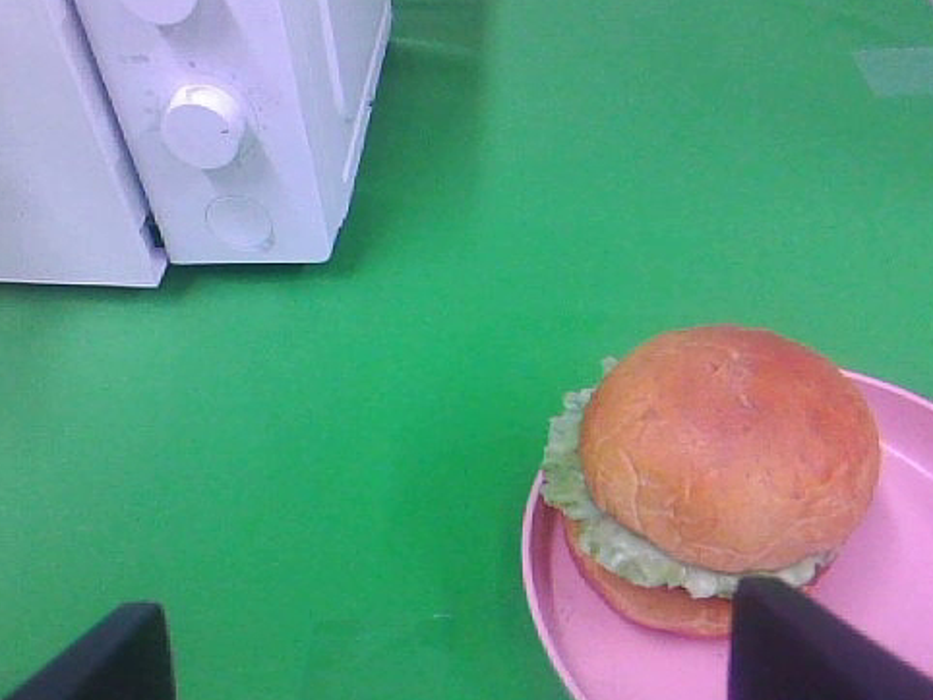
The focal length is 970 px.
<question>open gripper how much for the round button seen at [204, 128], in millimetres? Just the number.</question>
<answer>36</answer>
